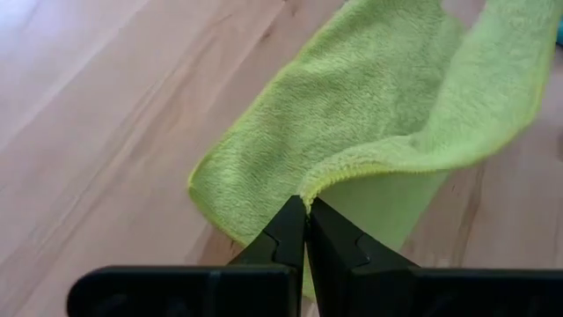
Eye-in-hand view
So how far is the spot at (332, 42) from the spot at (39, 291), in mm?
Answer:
264
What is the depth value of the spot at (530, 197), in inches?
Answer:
10.0
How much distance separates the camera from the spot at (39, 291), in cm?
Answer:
16.2
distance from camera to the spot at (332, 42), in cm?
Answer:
24.0
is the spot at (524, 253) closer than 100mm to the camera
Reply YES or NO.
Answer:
NO
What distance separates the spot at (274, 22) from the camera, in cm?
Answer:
24.7
